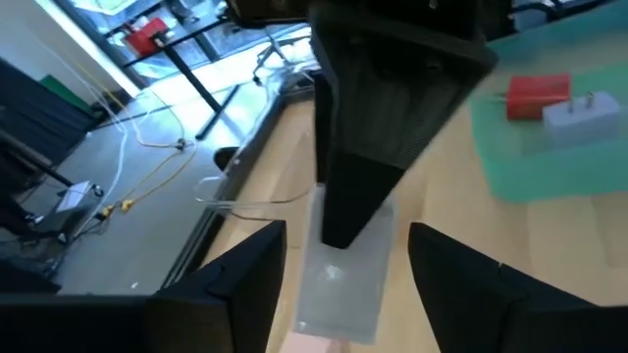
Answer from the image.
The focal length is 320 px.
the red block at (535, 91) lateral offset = right 8.8 in
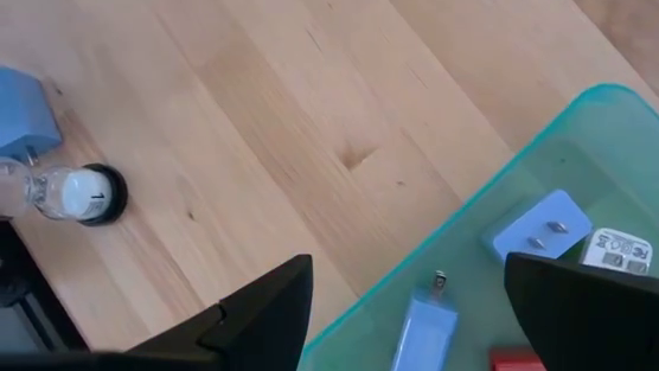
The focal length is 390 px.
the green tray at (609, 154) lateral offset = right 5.5 in
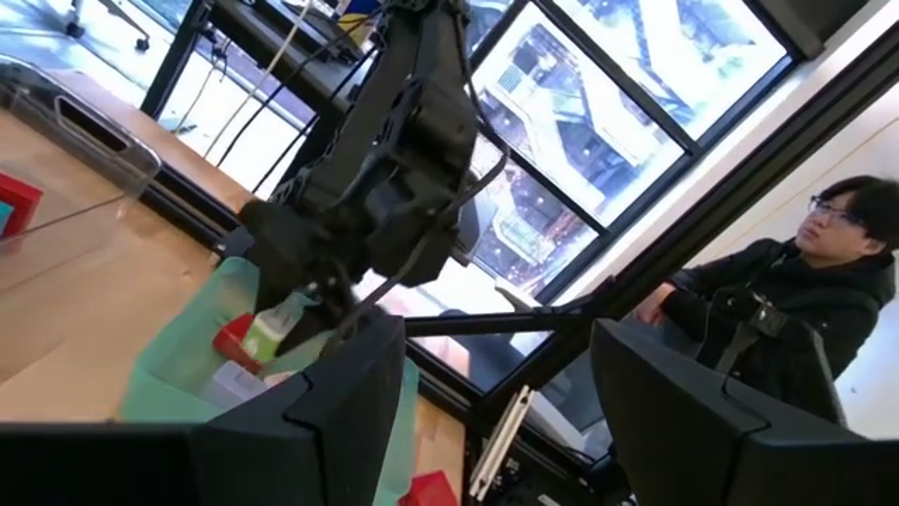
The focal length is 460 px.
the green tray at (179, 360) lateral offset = left 10.8 in
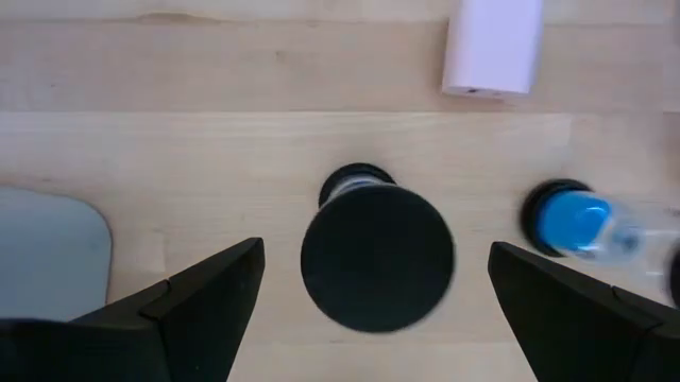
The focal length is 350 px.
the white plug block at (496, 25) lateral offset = right 2.5 in
